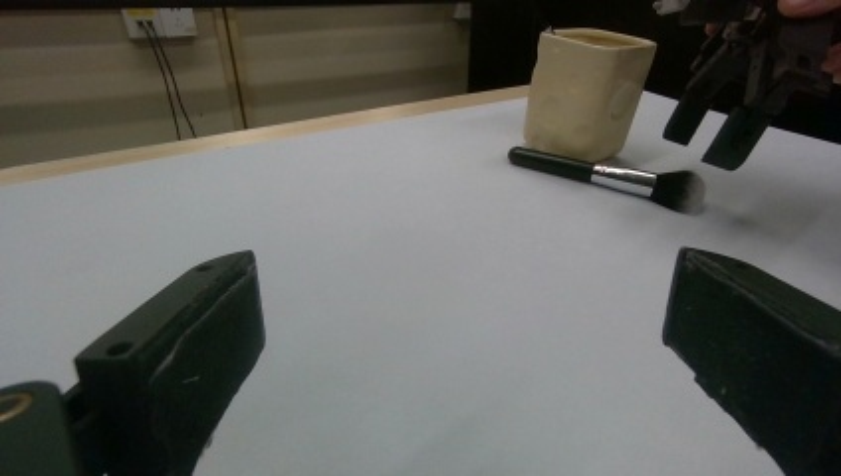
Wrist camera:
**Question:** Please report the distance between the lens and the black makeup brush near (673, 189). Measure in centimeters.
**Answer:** 34.6 cm.

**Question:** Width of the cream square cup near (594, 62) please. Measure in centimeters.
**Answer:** 9.6 cm.

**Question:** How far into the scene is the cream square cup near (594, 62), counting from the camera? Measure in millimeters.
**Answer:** 353 mm.

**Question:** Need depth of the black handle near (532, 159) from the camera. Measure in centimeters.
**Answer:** 39.7 cm.

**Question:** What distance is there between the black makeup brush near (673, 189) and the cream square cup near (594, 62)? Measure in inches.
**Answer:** 4.8 in.

